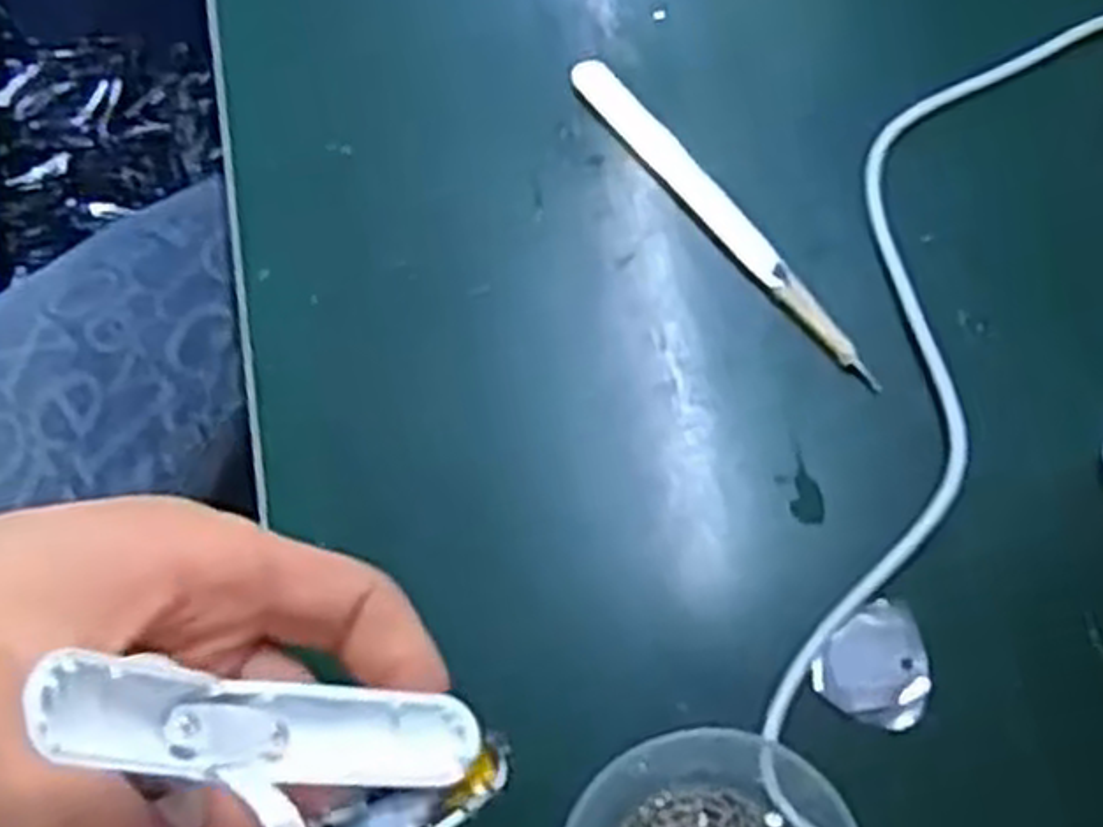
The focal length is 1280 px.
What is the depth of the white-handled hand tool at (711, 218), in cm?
36.3
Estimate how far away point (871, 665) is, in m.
0.322
